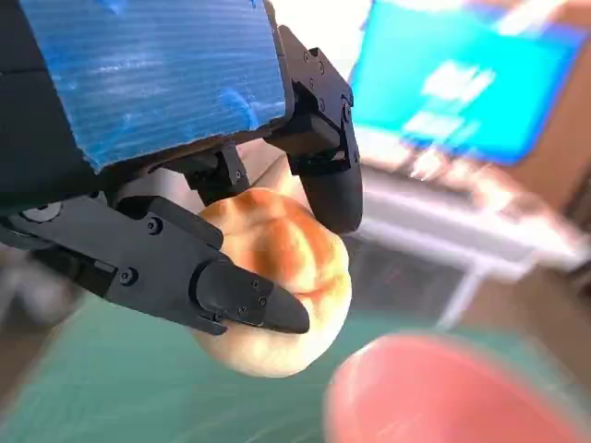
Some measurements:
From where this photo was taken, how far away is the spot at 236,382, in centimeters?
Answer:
Roughly 32.8 centimeters from the viewpoint.
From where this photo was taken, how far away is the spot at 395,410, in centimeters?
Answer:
Roughly 28.0 centimeters from the viewpoint.
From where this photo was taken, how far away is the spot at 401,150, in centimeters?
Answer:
Roughly 91.3 centimeters from the viewpoint.
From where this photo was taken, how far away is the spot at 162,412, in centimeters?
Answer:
Roughly 28.2 centimeters from the viewpoint.
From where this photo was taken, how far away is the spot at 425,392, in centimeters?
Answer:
Roughly 28.6 centimeters from the viewpoint.
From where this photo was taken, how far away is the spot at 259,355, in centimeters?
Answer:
Roughly 12.6 centimeters from the viewpoint.
